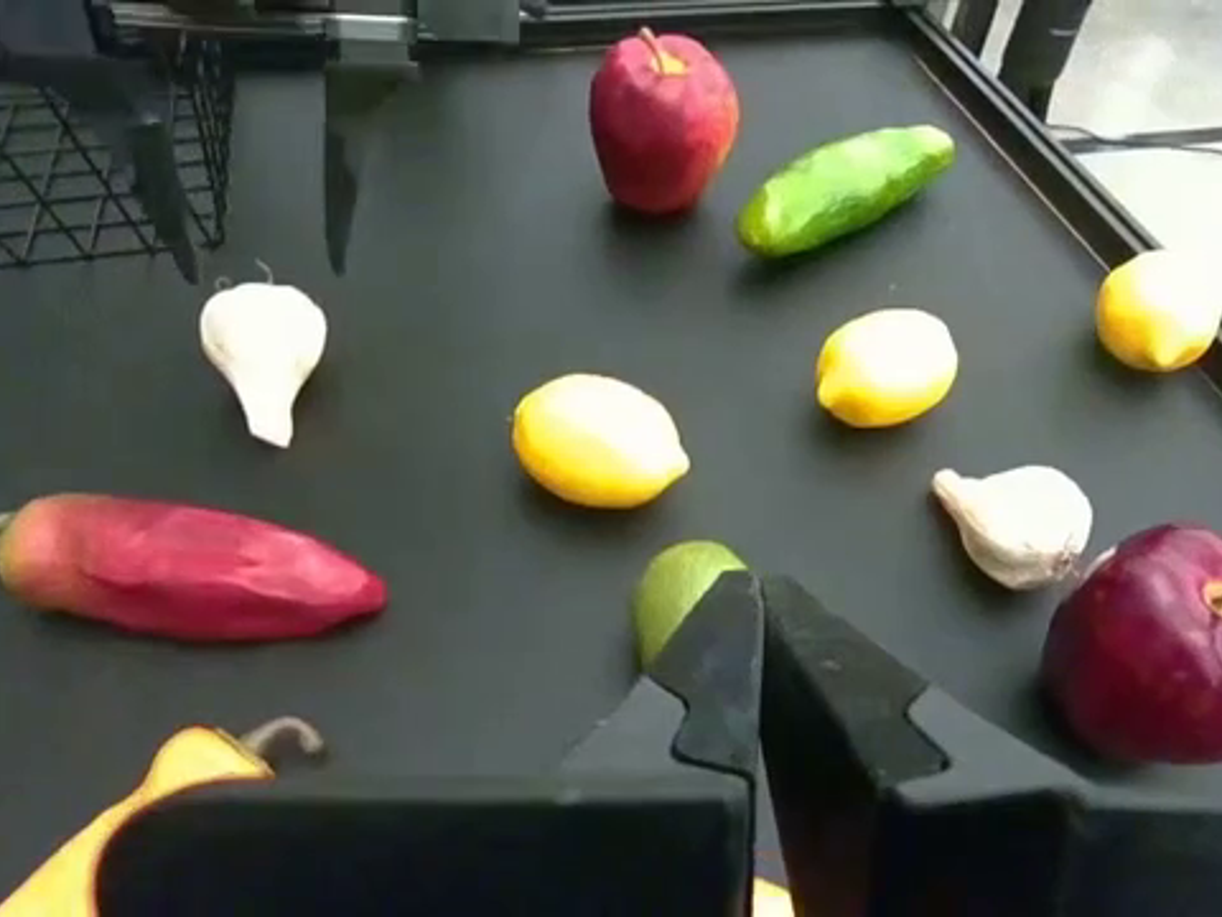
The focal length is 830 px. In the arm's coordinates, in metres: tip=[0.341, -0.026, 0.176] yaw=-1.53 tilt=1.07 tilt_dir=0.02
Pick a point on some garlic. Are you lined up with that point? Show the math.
Garlic: at (1019, 510)
Where the gripper would land if lowered vertically: below the image
Error right in the image ≈ 0.120 m
Error up in the image ≈ 0.133 m
Image right, in the arm's axes = (cos(yaw), sin(yaw)) = (cos(-1.53), sin(-1.53)) = (0.041, -0.999)
Image up, in the arm's axes = (-sin(yaw), cos(yaw)) = (0.999, 0.041)
Move = error right * image right + error up * image up = 0.120 * (0.041, -0.999) + 0.133 * (0.999, 0.041) = (0.138, -0.114) m
Target = tip + move = (0.341, -0.026) + (0.138, -0.114) = (0.479, -0.140) m
Distance to move = sqrt(0.138^2 + (-0.114)^2) = 0.179 m
Lined up (within 0.02 m)? 0.179 >= 0.02, so no
